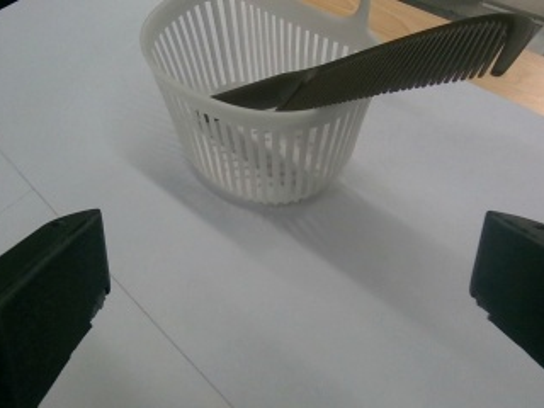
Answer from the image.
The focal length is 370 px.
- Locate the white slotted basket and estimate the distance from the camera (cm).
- 260,152, 19.8 cm
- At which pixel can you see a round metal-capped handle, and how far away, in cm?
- No round metal-capped handle in view, so I can't say.
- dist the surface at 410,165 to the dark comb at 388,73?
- 13.0 cm.
